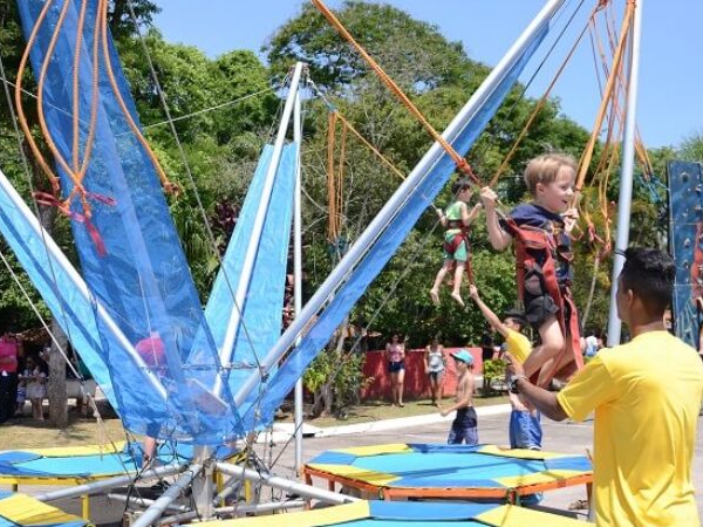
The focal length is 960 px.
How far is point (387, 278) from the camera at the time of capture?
18.8 meters

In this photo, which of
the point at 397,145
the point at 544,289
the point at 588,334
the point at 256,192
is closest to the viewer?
the point at 544,289

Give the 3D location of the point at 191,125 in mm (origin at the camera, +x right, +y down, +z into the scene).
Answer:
(-4068, -3501, 24319)

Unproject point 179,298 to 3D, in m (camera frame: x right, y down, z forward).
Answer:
(-1.02, 0.20, 5.67)

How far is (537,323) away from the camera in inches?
185

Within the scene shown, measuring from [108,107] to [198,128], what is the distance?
69.4ft

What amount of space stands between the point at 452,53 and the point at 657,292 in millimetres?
26676

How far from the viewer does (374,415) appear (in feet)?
56.7

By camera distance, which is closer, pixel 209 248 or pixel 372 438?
pixel 372 438

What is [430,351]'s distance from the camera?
62.6ft

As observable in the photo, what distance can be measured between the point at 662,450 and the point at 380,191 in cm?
1383

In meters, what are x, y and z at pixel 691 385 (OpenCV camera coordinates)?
(1.10, 0.40, 3.10)

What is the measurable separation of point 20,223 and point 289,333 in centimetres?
197

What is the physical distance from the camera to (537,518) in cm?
537

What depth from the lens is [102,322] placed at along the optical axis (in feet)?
18.2

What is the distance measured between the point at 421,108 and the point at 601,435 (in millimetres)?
14942

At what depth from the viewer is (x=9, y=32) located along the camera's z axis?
1250cm

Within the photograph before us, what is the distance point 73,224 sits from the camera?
5.69 meters

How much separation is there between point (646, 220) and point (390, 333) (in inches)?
382

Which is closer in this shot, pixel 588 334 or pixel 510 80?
pixel 510 80

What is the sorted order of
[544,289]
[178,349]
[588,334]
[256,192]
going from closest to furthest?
[544,289] < [178,349] < [256,192] < [588,334]

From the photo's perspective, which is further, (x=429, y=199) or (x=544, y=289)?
(x=429, y=199)

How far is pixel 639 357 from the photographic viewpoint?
3047 mm
